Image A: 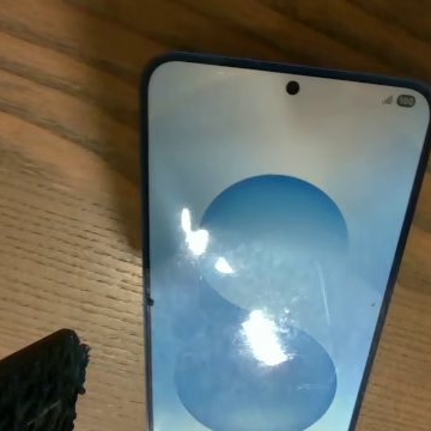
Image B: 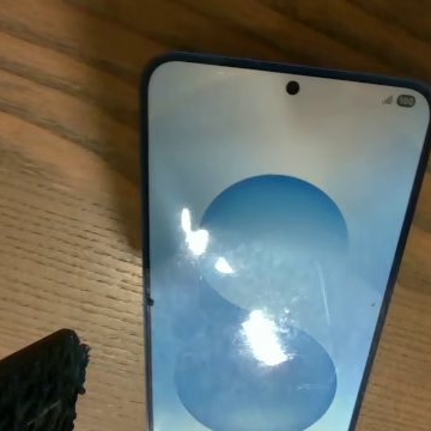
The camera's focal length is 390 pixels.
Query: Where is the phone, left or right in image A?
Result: Right.
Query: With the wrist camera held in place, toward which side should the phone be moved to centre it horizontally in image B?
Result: Left.
